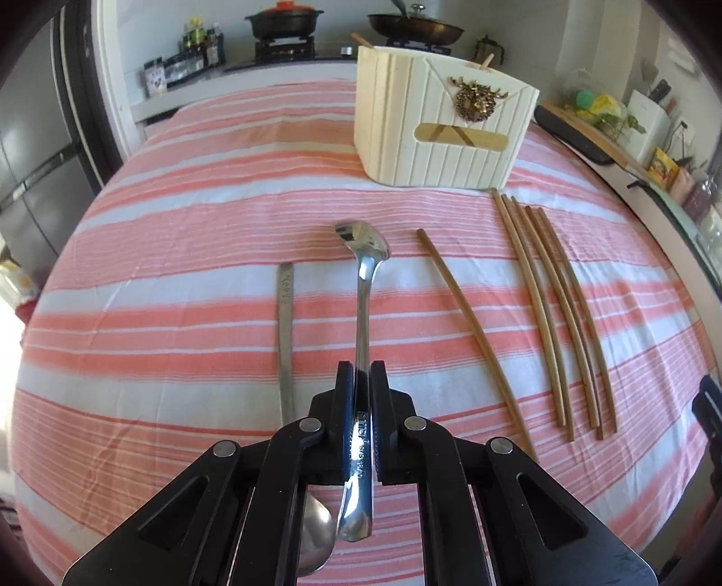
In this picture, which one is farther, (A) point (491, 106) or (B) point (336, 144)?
(B) point (336, 144)

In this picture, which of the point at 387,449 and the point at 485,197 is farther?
the point at 485,197

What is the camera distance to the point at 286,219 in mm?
207

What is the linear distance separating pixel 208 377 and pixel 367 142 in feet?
0.764

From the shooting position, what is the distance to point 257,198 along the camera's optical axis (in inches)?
8.74

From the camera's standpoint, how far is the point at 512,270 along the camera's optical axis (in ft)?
0.633

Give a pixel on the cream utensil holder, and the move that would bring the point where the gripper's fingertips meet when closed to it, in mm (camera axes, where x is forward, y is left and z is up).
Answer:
[438, 135], offset (73, -69, 175)

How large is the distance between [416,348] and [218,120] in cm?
47.2

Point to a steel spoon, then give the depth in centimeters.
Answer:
(363, 288), 16.3 centimeters

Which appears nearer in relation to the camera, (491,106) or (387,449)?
(387,449)

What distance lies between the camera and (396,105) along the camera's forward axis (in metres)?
0.180

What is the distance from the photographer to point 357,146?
27.9 centimetres

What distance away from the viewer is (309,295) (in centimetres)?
16.8

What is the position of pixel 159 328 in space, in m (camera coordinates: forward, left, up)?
(0.146, 0.128, -0.020)

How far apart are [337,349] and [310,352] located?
0.049 feet

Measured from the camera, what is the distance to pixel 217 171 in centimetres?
25.0

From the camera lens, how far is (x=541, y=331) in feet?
0.525

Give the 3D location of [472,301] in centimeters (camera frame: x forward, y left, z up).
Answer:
(17.2, -7.4, -0.2)

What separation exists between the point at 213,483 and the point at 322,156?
0.294m
